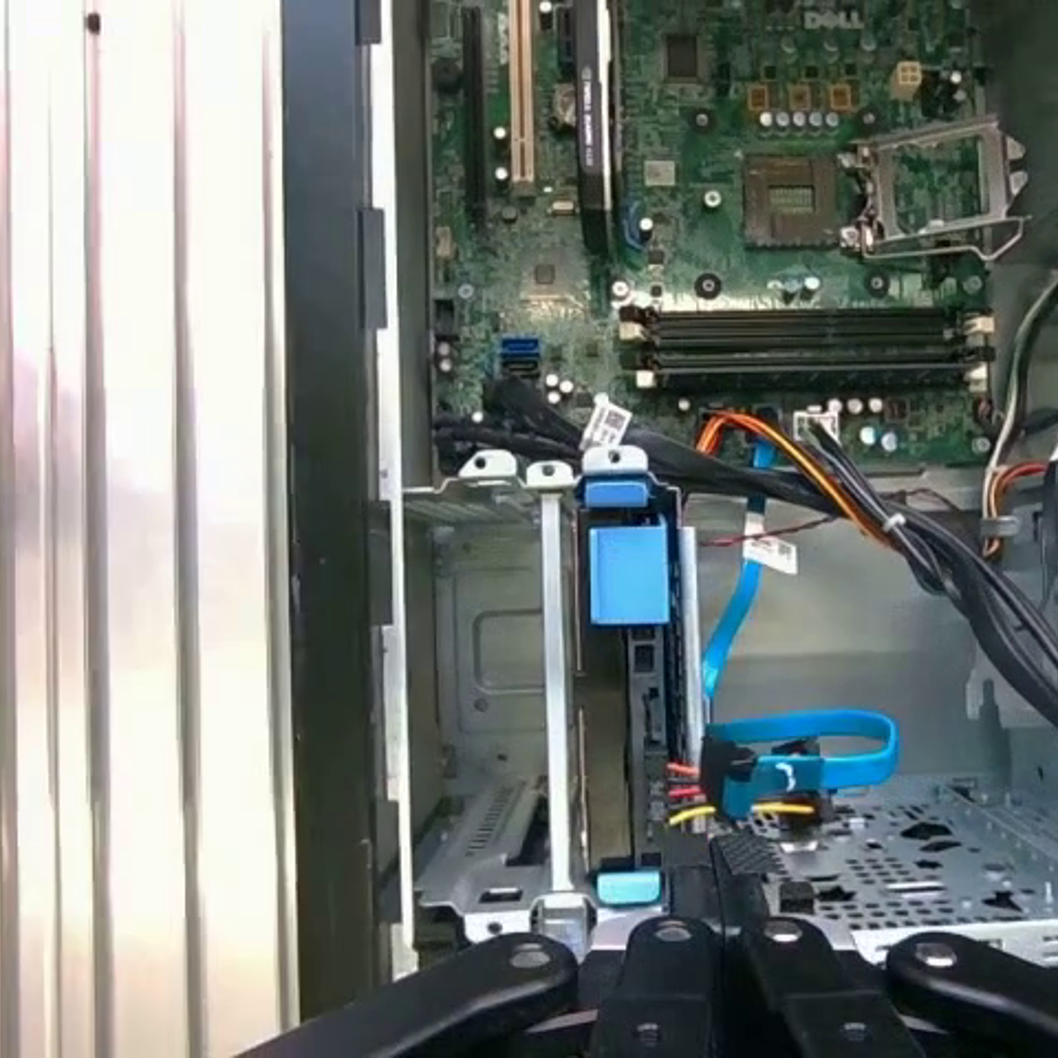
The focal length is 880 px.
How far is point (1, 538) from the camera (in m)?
0.381
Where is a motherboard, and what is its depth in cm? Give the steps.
Pixel: (708, 203)
Endpoints: (433, 229), (1020, 233)
Apparent size = √((1020 − 433)² + (233 − 229)²) = 587 px
True size ≈ 25.0 cm
Distance = focal length × true size ÷ apparent size = 880 × 25.0 ÷ 587 = 37.5 cm
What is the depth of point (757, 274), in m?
0.384
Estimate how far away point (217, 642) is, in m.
0.384
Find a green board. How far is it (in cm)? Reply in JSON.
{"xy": [737, 89], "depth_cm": 38.7}
